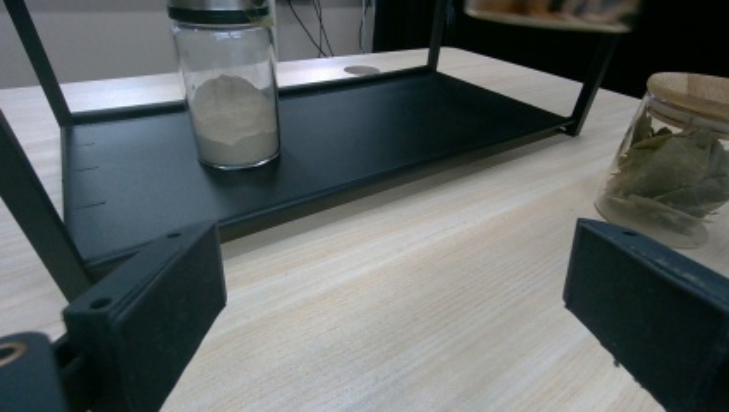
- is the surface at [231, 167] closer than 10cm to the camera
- Nope.
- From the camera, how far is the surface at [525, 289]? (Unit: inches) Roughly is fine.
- 7in.
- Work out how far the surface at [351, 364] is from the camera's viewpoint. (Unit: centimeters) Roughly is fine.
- 14cm.
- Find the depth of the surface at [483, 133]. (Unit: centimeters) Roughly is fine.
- 32cm.
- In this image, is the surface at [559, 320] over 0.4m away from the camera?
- Nope.
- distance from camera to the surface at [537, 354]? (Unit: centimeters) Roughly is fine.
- 14cm.
